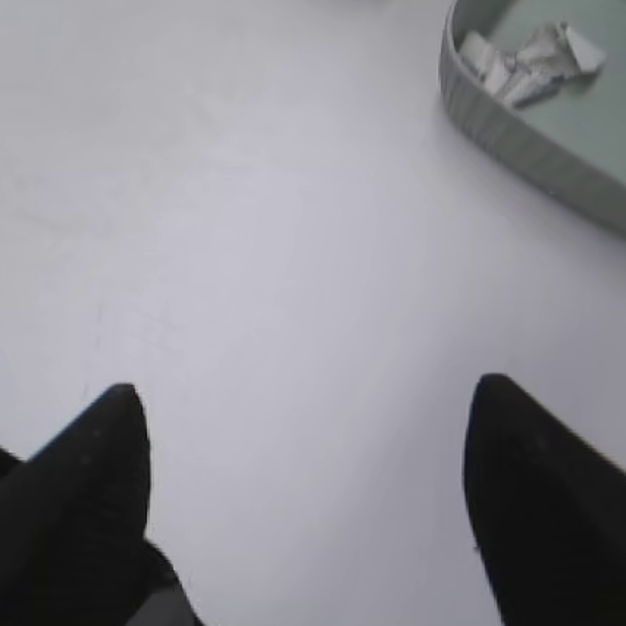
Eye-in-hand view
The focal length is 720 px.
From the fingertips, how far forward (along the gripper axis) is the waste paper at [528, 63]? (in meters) about 0.328 meters
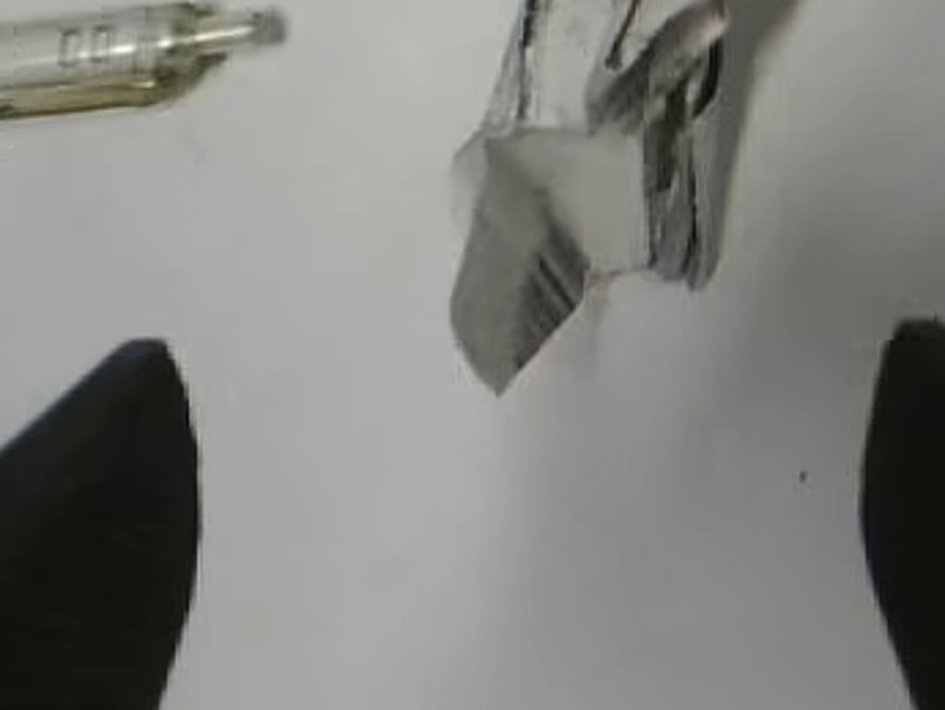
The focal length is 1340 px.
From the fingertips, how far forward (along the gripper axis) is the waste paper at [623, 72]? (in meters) about 0.062 meters
